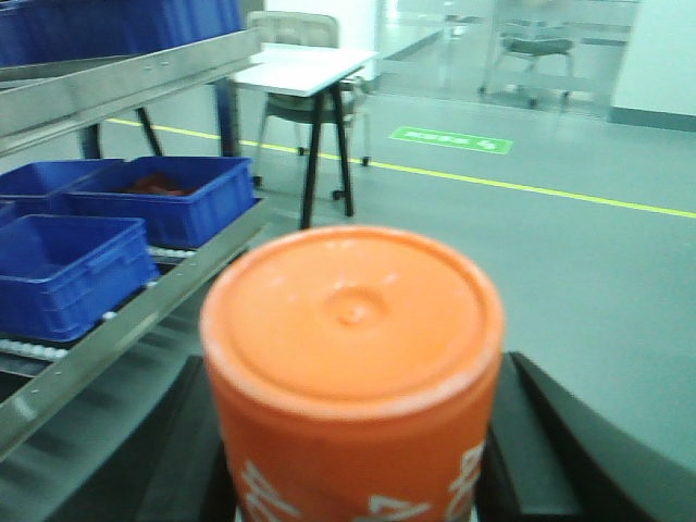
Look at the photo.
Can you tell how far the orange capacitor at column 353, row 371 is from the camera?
Somewhere near 74 mm.
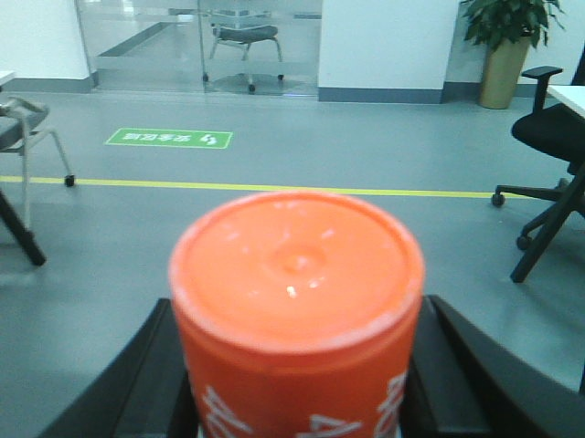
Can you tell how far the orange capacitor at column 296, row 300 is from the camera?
Somewhere near 75 mm.
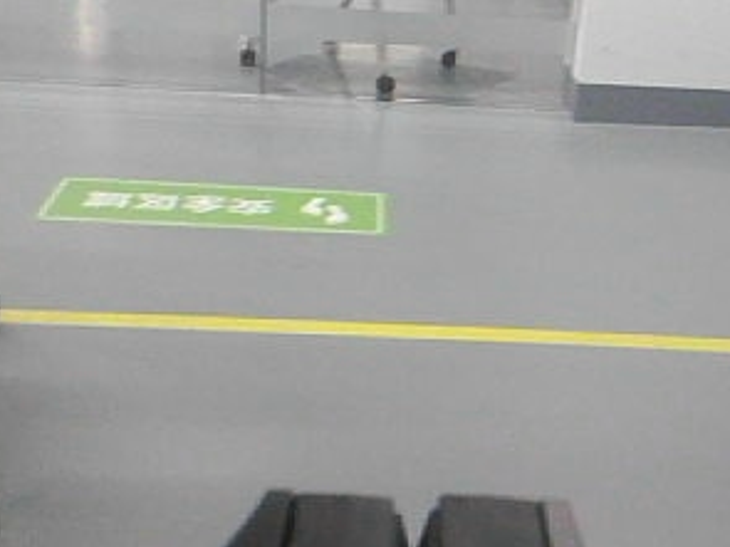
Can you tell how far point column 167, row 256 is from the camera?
Somewhere near 2602 mm.
